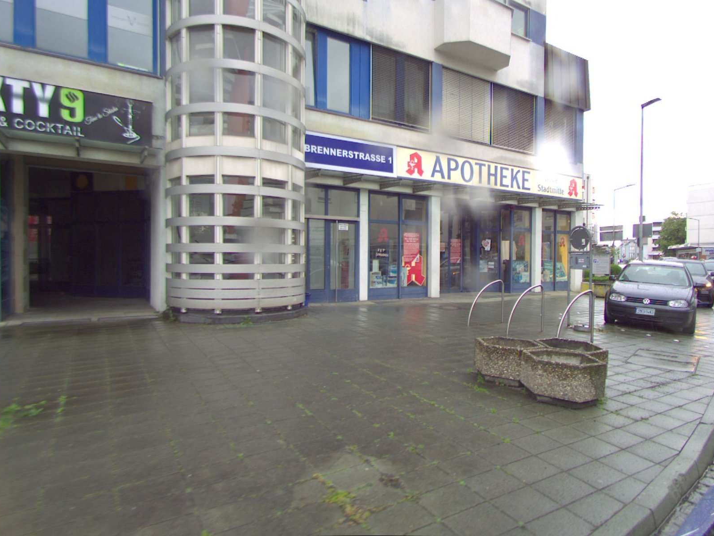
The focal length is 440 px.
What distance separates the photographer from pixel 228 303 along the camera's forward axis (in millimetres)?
8364

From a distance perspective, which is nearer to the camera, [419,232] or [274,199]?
[274,199]

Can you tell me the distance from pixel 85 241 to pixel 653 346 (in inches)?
950

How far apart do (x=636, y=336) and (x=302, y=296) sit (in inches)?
260

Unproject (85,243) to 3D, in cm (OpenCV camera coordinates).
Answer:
(-1348, -120, 2260)

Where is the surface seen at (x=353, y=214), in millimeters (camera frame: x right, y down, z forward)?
(-94, -1462, 12541)

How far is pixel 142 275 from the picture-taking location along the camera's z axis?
43.2ft

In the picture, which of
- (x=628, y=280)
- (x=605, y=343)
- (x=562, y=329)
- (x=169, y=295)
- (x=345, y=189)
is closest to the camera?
(x=605, y=343)

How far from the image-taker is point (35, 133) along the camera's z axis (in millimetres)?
8451

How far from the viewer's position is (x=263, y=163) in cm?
860

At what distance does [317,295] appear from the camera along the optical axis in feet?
38.3

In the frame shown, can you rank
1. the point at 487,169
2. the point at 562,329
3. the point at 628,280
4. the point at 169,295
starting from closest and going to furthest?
the point at 562,329 < the point at 169,295 < the point at 628,280 < the point at 487,169

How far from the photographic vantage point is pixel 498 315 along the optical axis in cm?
1003

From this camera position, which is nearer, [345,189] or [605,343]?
[605,343]

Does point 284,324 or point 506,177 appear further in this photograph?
point 506,177

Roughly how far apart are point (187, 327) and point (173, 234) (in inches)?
105

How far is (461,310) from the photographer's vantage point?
10.7 metres

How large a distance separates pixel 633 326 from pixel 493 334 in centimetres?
393

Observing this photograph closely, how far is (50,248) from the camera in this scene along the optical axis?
15646 mm

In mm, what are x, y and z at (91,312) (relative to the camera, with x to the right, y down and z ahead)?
(-5629, 917, 9658)

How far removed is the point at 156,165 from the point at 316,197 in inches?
187

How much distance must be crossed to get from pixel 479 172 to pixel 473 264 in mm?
3629

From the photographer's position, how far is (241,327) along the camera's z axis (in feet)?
26.8
